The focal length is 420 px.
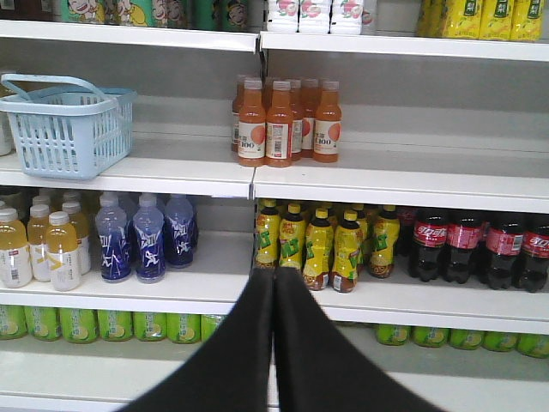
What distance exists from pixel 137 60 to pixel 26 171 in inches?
17.69

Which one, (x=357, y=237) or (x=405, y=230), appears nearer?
(x=357, y=237)

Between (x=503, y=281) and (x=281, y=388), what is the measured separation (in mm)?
1157

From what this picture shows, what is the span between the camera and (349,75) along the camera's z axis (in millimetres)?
1146

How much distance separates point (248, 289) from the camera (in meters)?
0.102

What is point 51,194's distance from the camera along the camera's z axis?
107.0cm

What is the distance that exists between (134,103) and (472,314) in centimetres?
101.9

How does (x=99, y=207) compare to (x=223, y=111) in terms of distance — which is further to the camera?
(x=223, y=111)

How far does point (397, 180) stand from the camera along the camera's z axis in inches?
37.14

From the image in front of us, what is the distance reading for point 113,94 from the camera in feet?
3.360

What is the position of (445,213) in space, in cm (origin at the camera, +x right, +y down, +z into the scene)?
(43.6, 5.0, 107.1)

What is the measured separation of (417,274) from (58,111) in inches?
35.76

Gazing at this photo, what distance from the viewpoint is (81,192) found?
3.573 feet

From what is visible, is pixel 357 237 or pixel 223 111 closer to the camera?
pixel 357 237

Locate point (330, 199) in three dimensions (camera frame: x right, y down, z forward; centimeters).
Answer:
(12.4, 1.3, 89.5)

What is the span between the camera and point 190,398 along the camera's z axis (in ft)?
0.198

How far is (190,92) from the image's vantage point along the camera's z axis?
46.26 inches

